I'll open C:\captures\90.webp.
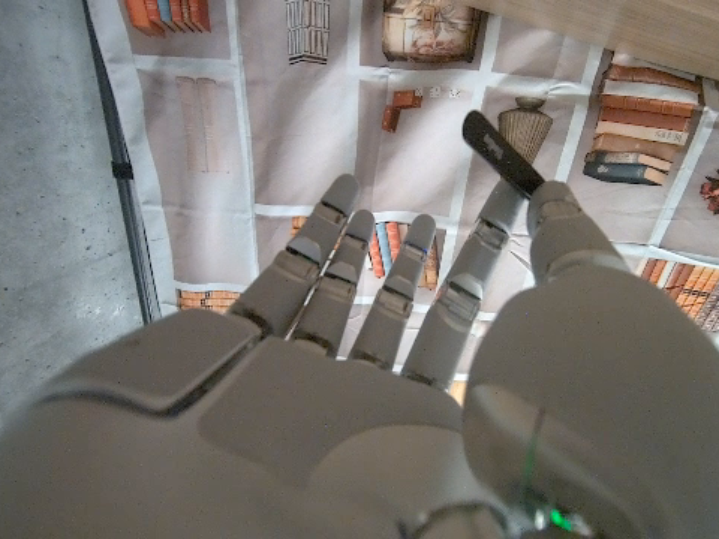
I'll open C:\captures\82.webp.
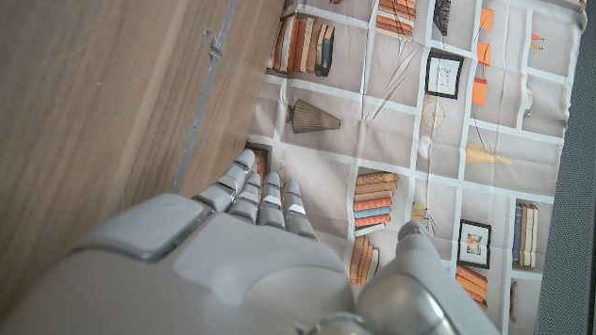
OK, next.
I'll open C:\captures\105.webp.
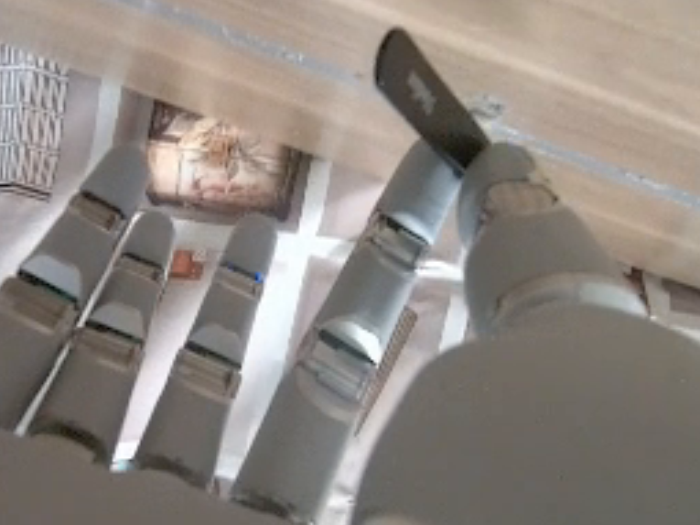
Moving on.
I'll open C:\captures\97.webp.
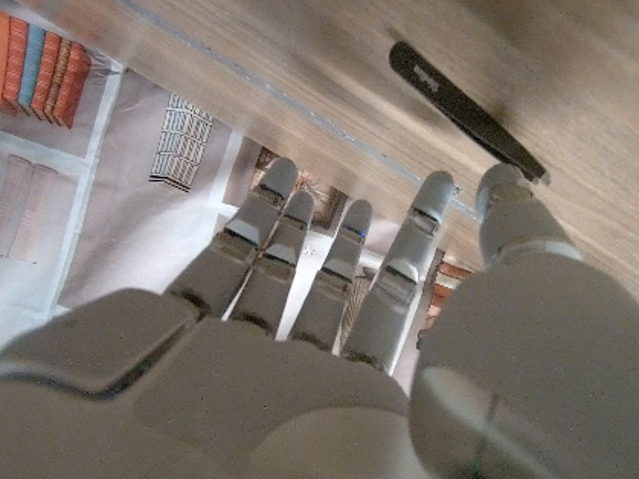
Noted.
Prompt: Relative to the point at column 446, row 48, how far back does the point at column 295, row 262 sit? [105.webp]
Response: 32.8 cm

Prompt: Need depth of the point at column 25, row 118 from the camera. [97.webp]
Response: 51.7 cm

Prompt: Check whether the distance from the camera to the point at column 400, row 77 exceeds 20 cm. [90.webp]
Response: yes

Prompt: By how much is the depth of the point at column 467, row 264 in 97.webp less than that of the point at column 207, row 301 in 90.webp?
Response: 20.8 cm

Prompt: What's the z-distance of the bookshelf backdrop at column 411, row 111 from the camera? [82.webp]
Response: 54.4 cm

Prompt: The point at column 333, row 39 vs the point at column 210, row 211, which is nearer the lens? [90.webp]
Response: the point at column 333, row 39

